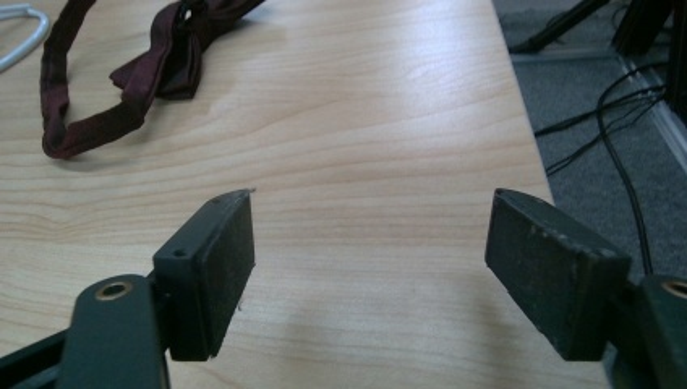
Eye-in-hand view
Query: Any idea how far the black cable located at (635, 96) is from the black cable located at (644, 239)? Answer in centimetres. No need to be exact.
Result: 45 centimetres
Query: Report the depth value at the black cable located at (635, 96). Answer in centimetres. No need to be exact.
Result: 95 centimetres
